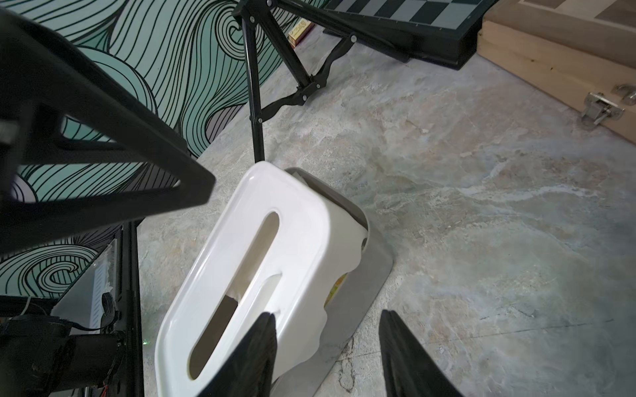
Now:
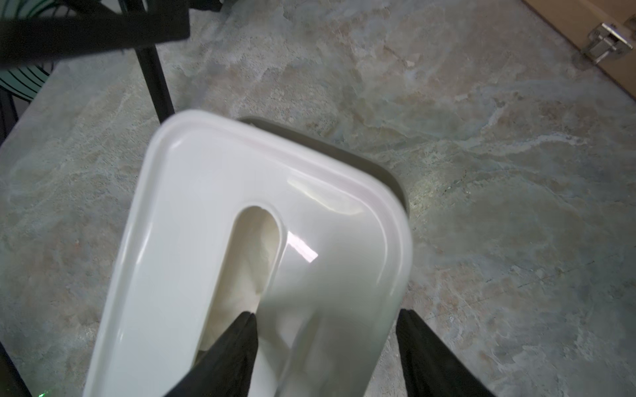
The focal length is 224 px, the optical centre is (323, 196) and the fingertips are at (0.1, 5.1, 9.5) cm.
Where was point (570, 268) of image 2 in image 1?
[582, 322]
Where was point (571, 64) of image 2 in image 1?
[577, 126]
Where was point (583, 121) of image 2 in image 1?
[592, 175]
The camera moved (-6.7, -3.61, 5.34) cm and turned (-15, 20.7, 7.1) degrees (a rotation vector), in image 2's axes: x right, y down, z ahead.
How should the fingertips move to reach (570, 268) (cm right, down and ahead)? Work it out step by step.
In image 1: (582, 322)
Lens distortion: small
Without the rotation = (582, 322) rotated by (15, -20.7, -7.1) degrees = (440, 214)
Shift in x = 440 - 570 = -130 px
Pixels from centre = 440 - 323 = 117 px
Depth = (focal length * move right - pixels from centre * move ahead) / shift = (224 * (-6.7) - 117 * 5.34) / (-130) = (-1500.8 - 624.78) / (-130) = -2125.58 / (-130) = 16.4 cm
Right of the camera ≈ 18.2 cm
Down from the camera ≈ 5.0 cm
From the fingertips = (right, down, depth) - fingertips = (18.2, 5.0, 16.4) - (0.1, 5.1, 9.5) = (18.1, -0.1, 6.9) cm
Is that point where the fingertips would close? no
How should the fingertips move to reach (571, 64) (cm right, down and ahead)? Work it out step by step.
In image 1: (577, 126)
Lens distortion: small
Without the rotation = (577, 126) rotated by (15, -20.7, -7.1) degrees = (448, 61)
Shift in x = 448 - 571 = -123 px
Pixels from centre = 448 - 323 = 125 px
Depth = (focal length * move right - pixels from centre * move ahead) / shift = (224 * (-6.7) - 125 * 5.34) / (-123) = (-1500.8 - 667.5) / (-123) = -2168.3 / (-123) = 17.6 cm
Right of the camera ≈ 19.7 cm
Down from the camera ≈ -9.7 cm
From the fingertips = (right, down, depth) - fingertips = (19.7, -9.7, 17.6) - (0.1, 5.1, 9.5) = (19.6, -14.8, 8.1) cm
Is that point where the fingertips would close? no
